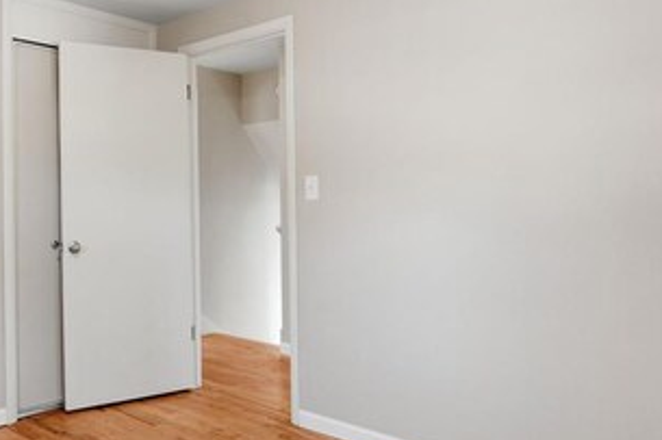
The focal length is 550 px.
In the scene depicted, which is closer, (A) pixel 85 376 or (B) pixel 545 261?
(B) pixel 545 261

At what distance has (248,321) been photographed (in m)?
5.00

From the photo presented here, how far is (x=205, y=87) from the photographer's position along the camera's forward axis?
4648mm

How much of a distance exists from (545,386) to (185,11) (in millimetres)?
2734

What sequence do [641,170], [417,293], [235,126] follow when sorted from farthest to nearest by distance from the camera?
[235,126] → [417,293] → [641,170]

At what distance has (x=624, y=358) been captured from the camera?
228 cm

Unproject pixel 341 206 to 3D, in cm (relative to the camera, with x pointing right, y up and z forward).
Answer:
(2, 7, 284)

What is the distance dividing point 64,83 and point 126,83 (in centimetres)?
38

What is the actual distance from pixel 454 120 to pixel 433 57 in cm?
30

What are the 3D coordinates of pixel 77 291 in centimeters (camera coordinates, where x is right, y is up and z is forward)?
(-144, -41, 291)

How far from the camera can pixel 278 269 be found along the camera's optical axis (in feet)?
17.0

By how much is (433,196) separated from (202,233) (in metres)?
2.67

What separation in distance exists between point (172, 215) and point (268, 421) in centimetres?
131

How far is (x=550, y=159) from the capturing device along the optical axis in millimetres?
2372

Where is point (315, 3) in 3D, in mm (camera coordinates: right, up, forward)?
(-103, 1126, 2870)

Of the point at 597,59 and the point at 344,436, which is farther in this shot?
the point at 344,436

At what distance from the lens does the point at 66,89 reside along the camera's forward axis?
2842mm

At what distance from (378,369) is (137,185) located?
1676mm

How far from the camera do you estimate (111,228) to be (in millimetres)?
3032

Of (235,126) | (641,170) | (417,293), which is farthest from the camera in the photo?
(235,126)

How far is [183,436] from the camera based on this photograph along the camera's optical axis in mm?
2730

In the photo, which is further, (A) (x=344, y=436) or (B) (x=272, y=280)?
(B) (x=272, y=280)

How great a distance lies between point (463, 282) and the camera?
8.37 ft
